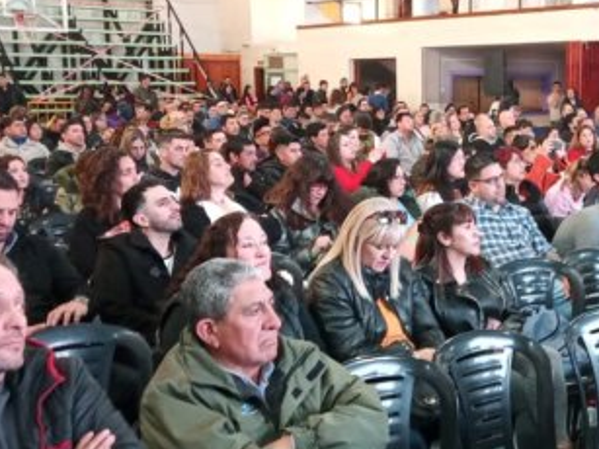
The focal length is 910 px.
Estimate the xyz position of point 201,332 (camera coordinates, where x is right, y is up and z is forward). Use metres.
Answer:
(-0.23, -0.26, 2.20)

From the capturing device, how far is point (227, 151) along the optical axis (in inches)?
264

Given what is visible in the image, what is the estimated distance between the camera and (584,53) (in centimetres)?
1357

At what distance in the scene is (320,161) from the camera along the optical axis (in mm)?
4997

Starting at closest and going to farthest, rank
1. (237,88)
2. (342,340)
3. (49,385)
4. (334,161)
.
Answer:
(49,385)
(342,340)
(334,161)
(237,88)

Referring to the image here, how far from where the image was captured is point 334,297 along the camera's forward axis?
3.27 meters

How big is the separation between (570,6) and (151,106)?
6651 millimetres

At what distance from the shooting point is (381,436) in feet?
7.11

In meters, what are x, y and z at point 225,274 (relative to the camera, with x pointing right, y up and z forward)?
(-0.17, -0.12, 2.19)

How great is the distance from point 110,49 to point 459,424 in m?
18.7

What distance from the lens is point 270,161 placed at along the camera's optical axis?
723cm

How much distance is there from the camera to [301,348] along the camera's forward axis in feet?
7.66

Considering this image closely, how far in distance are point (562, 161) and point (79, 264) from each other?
15.6 ft

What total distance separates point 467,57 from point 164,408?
15827mm

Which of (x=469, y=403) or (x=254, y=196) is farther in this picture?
(x=254, y=196)

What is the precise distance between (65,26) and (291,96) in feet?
16.4

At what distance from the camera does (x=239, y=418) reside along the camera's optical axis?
7.01 ft

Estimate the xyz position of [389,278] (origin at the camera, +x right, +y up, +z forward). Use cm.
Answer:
(34, -20, 347)

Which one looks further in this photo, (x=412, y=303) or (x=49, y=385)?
(x=412, y=303)

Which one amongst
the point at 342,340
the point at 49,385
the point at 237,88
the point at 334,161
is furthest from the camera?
the point at 237,88

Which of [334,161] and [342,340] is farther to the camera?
[334,161]

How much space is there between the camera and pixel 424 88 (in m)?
16.6

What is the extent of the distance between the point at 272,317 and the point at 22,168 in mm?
4410
